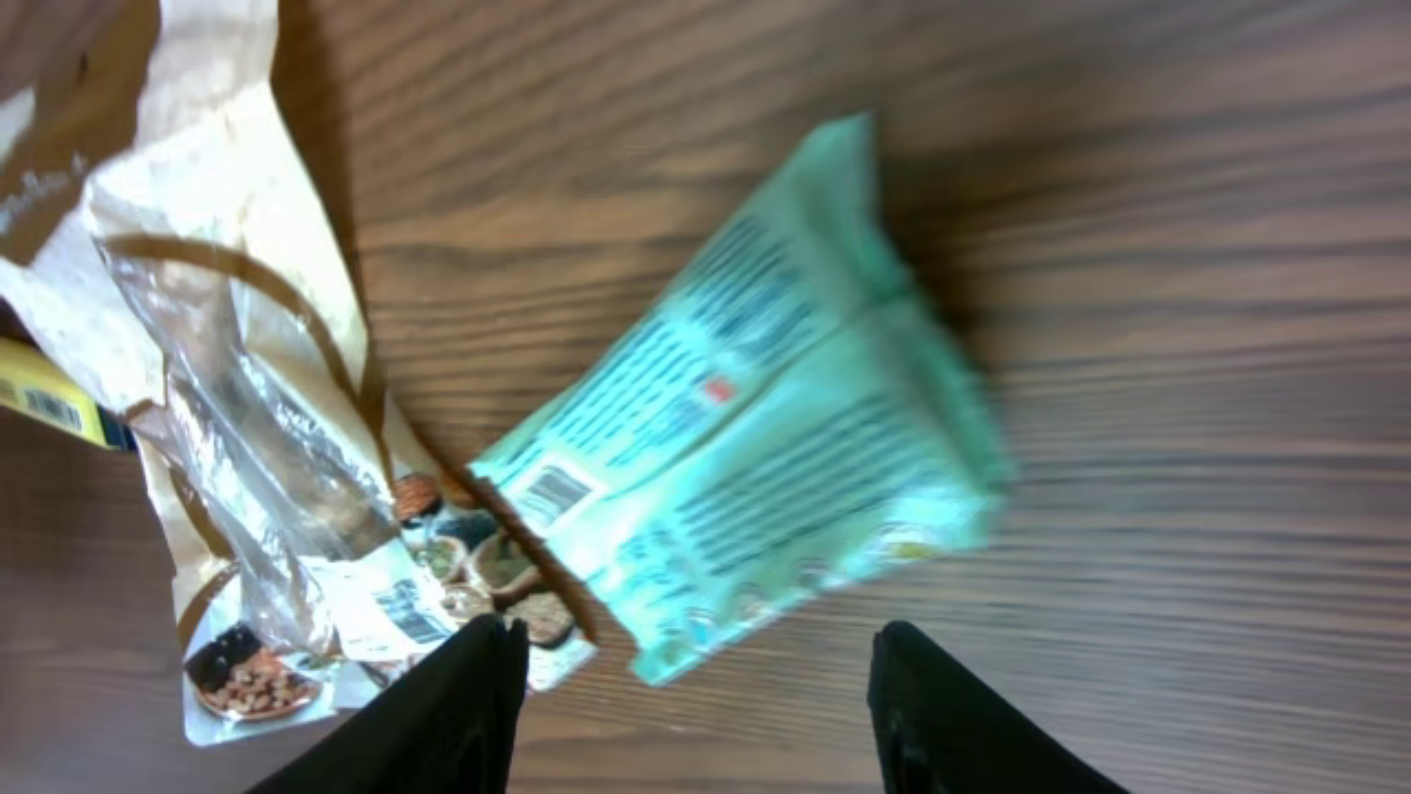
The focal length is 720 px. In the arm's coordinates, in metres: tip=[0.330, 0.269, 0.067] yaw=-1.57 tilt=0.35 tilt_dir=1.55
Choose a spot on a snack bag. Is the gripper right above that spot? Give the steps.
Snack bag: at (761, 462)
Where the gripper would land: (784, 484)
Gap right in the picture ≈ -0.005 m
Gap up in the picture ≈ 0.003 m
Picture right, in the arm's axes = (cos(yaw), sin(yaw)) = (cos(-1.57), sin(-1.57)) = (0.001, -1.000)
Picture up, in the arm's axes = (-sin(yaw), cos(yaw)) = (1.000, 0.001)
Move = gap right * picture right + gap up * picture up = -0.005 * (0.001, -1.000) + 0.003 * (1.000, 0.001) = (0.003, 0.005) m
Target = tip + move = (0.330, 0.269) + (0.003, 0.005) = (0.333, 0.274) m
Distance to move = sqrt(0.003^2 + 0.005^2) = 0.006 m
Lined up (within 0.02 m)? 0.006 < 0.02, so yes
